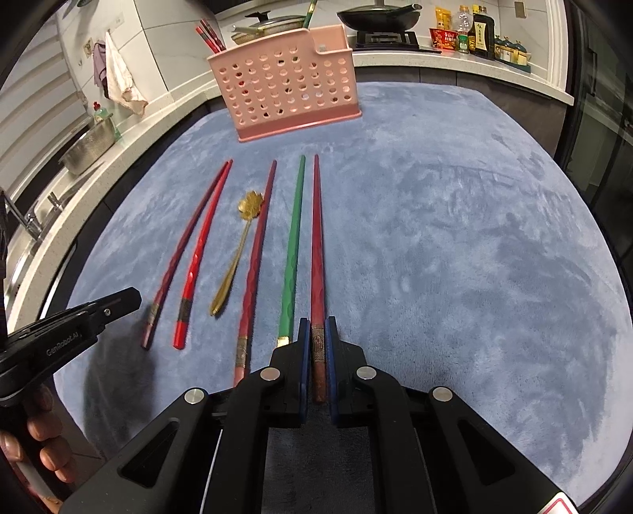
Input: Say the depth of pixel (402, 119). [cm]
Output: Pixel (402, 119) sits about 28cm away.
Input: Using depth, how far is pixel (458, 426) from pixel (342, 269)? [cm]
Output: approx 12cm
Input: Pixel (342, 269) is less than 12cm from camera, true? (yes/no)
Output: no
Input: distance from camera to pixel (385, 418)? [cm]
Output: Close to 5cm.
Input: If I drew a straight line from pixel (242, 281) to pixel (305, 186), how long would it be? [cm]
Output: Around 11cm.
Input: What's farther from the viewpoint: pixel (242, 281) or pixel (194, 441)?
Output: Pixel (242, 281) is deeper.
